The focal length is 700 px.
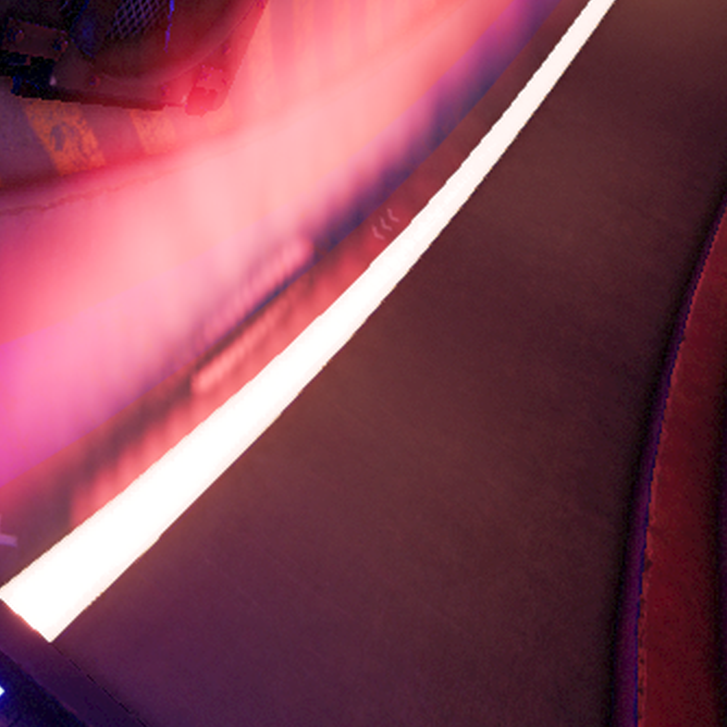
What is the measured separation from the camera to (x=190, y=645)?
8.07m

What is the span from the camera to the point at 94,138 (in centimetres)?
933

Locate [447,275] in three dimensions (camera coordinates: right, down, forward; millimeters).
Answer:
(1989, -2297, 18304)

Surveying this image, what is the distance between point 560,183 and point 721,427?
29.8ft

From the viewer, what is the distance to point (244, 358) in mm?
12413

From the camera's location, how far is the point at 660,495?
14525 mm

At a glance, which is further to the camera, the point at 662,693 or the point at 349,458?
the point at 349,458

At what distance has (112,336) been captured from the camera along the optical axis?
9823 millimetres

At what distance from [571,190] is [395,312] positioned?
9.28 meters

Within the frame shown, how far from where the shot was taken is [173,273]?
36.8 ft

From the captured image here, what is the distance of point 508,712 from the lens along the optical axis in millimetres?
9846

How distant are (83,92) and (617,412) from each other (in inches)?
533

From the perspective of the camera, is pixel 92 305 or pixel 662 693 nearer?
pixel 92 305

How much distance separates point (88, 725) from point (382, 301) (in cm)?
1216

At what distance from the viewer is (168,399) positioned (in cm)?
1045

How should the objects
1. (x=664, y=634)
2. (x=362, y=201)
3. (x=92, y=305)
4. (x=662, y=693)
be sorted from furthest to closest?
1. (x=362, y=201)
2. (x=664, y=634)
3. (x=662, y=693)
4. (x=92, y=305)

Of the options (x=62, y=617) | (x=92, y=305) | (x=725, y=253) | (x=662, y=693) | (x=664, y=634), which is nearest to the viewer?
(x=62, y=617)

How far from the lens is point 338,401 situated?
13.4 metres

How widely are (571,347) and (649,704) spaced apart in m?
9.21

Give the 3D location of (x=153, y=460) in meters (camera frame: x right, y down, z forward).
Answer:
(-3.03, 1.37, 9.65)

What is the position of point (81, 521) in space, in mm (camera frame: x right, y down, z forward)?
(-3490, 1939, 8218)

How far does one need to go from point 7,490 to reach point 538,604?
27.2 ft

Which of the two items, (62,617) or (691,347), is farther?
(691,347)
